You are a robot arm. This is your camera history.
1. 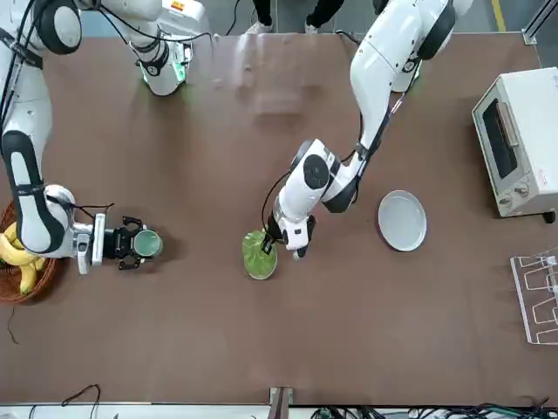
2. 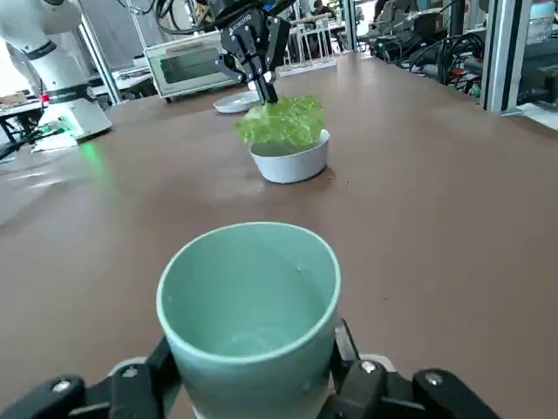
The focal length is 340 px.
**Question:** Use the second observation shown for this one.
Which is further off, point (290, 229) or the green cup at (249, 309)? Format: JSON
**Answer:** {"answer": "green cup at (249, 309)"}

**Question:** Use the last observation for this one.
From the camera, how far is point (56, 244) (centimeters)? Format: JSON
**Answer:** {"answer_cm": 46.4}

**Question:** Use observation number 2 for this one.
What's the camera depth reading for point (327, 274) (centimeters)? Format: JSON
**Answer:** {"answer_cm": 12.3}

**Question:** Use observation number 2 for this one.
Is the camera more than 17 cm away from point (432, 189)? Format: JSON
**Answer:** {"answer": true}

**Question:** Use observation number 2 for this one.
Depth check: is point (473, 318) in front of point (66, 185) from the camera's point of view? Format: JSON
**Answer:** {"answer": true}

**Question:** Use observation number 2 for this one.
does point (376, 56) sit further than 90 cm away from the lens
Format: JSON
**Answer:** {"answer": true}

